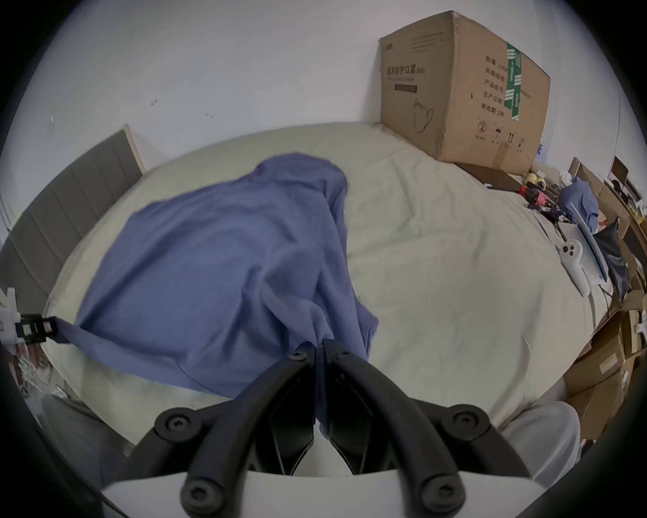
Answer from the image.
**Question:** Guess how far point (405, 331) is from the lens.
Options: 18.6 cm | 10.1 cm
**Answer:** 18.6 cm

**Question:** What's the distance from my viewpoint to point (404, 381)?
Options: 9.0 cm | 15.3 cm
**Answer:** 15.3 cm

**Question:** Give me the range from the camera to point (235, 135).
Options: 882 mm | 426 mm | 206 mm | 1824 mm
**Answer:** 882 mm

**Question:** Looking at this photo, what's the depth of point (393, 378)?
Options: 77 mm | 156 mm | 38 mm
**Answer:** 156 mm

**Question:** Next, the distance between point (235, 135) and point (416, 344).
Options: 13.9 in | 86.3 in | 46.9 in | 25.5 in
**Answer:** 46.9 in

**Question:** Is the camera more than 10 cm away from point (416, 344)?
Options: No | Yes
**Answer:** Yes

